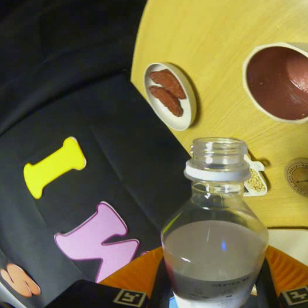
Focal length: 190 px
Need the closer of the small white dish @ (169, 95) and the cream cup @ (290, 82) to the camera. Answer: The cream cup.
For the surface at (62, 201) and the surface at (265, 160), whose distance to the camera is larger? Answer: The surface at (62, 201).
what depth is the surface at (285, 54) at
(Unit: cm) Answer: 15.8 centimeters.
Which of the surface at (267, 205) and the surface at (203, 258) is at the front, depth-wise? Answer: The surface at (203, 258).
What's the distance to the surface at (260, 34) from the camera position? (Unit: cm) Answer: 19.9 centimeters.
From the cream cup @ (290, 82), how far is the small white dish @ (169, 95)? (Unit: cm) Answer: 32.8 centimeters.
What's the spatial distance between the surface at (265, 160) and the surface at (285, 54)? (Unit: cm) Answer: 26.4 centimeters.
What is the depth value of the surface at (247, 214)? (Unit: cm) Answer: 8.9 centimeters.
